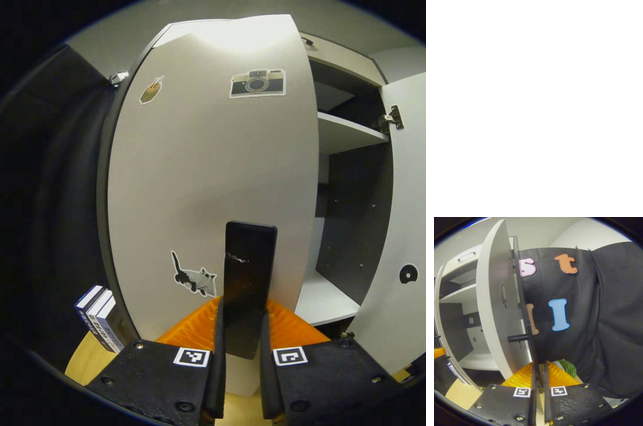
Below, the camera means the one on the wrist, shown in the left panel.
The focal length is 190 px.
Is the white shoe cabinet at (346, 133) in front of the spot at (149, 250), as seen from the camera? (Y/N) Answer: N
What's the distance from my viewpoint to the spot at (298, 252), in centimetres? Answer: 12.9 centimetres
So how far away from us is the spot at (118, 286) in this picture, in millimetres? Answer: 255 millimetres
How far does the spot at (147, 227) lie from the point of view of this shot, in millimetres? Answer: 206 millimetres
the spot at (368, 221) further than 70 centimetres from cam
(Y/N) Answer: N
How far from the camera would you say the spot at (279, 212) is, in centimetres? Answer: 13.5 centimetres
